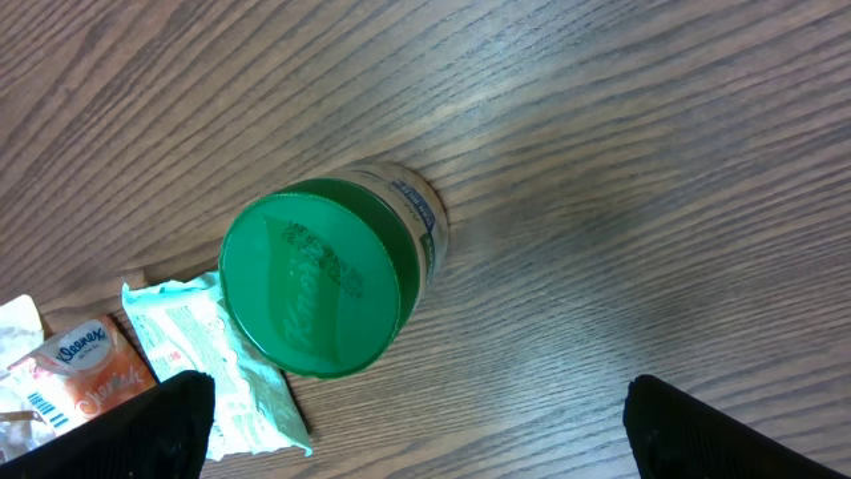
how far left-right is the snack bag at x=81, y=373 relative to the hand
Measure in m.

left by 0.197 meters

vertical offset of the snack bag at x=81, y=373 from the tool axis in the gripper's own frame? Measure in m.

down by 0.102 meters

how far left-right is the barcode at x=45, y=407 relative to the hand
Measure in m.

left by 0.210 meters

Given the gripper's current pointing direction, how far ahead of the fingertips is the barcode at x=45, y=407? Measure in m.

0.104 meters

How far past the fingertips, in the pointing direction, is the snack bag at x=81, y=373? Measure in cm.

11.8 centimeters

